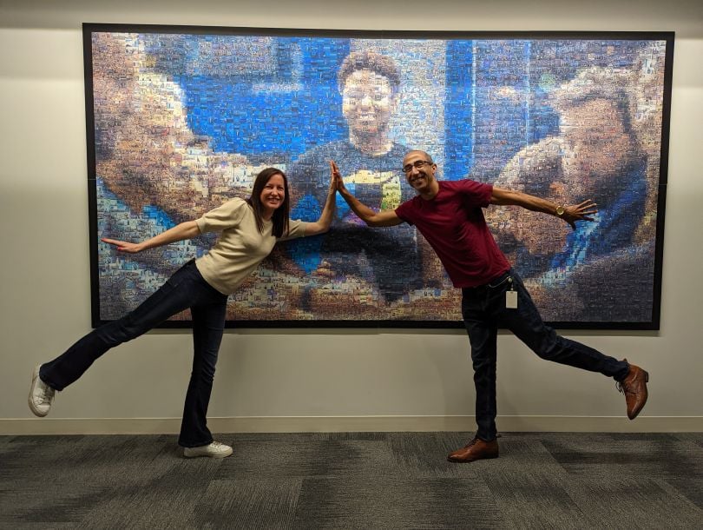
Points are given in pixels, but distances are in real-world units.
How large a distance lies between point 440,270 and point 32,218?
2186 millimetres

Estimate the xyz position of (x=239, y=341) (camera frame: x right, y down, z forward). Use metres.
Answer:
(-0.61, 0.41, 2.77)

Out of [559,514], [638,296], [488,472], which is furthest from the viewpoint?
[638,296]

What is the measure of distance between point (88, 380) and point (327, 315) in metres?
1.34

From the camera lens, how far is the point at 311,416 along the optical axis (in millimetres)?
2783

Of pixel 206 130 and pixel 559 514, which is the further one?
pixel 206 130

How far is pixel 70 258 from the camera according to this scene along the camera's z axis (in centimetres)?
271

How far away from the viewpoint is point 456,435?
2742 millimetres

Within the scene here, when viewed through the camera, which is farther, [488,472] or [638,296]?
[638,296]

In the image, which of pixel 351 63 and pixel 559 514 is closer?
pixel 559 514

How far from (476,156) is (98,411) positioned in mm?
2447

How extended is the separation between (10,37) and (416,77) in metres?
2.10

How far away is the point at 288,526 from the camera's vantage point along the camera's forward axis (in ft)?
6.21

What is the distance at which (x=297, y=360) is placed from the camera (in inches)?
109

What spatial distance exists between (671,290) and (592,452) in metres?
1.00

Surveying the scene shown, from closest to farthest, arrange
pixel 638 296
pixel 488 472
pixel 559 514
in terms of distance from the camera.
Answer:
pixel 559 514, pixel 488 472, pixel 638 296

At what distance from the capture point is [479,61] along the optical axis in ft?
8.69

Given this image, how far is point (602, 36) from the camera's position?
264 cm

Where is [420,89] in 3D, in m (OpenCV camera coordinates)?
(0.36, -0.91, 2.65)

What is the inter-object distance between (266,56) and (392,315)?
1.51 meters

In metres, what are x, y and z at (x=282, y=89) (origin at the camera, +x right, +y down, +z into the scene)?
(-0.36, -0.91, 2.64)

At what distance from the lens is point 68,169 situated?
2.67m

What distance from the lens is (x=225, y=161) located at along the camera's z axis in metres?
2.65
